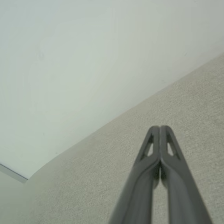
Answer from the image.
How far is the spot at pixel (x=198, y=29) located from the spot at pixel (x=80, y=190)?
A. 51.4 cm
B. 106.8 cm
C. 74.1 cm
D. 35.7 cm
A
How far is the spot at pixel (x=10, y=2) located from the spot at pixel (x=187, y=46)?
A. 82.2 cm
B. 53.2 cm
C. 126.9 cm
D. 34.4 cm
B
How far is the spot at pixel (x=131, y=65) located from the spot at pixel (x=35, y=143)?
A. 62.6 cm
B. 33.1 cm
A
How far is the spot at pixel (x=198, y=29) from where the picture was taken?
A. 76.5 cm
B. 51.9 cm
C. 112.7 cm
B
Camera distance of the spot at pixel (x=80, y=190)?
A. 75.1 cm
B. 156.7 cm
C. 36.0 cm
C
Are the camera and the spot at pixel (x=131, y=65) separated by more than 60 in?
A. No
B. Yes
A
